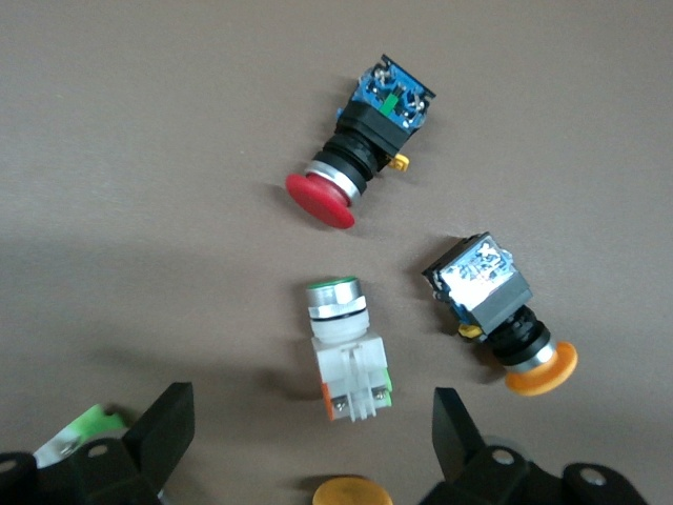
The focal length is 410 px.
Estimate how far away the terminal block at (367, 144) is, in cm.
19.3
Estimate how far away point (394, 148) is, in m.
0.189
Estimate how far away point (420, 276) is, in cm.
22.0
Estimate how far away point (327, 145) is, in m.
0.191
